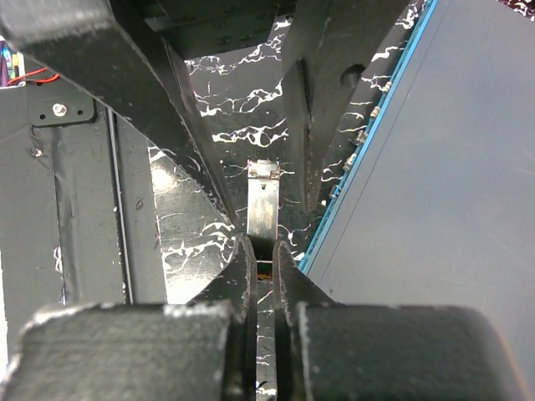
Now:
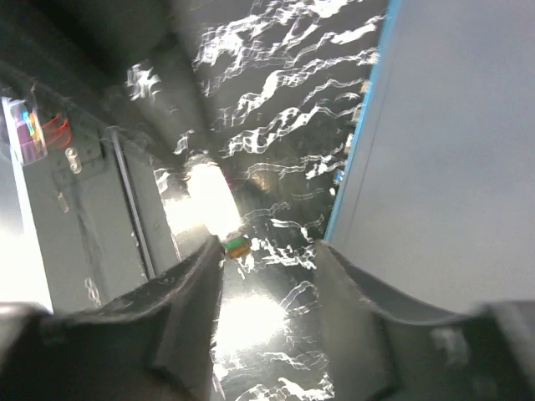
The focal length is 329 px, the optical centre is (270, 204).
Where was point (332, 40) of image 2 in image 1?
hidden
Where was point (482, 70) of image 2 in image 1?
[478, 122]
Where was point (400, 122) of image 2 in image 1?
[402, 153]
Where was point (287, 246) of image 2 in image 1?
hidden
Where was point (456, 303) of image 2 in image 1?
hidden
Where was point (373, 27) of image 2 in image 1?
[388, 55]
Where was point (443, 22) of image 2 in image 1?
[454, 69]
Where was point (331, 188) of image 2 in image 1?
[323, 200]
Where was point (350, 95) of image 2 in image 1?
[357, 114]
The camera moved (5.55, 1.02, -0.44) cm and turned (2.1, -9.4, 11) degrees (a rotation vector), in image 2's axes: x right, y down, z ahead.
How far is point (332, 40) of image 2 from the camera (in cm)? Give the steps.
In image 1: hidden, so can't triangulate
Depth by eye ≈ 42.2 cm
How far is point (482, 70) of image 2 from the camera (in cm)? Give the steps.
In image 1: (478, 122)
Lens distortion: small
Corrected for the turn = (478, 122) rotated by (-2.1, 9.4, -11) degrees = (538, 77)
Disparity in x = 538 - 482 = 56 px
Pixels from centre = 538 - 270 = 268 px
Depth = (focal length · move right - pixels from centre · move ahead) / disparity = (329 · 5.55 - 268 · (-0.44)) / 56 = (1825.95 - (-117.92)) / 56 = 1943.87 / 56 = 34.7 cm
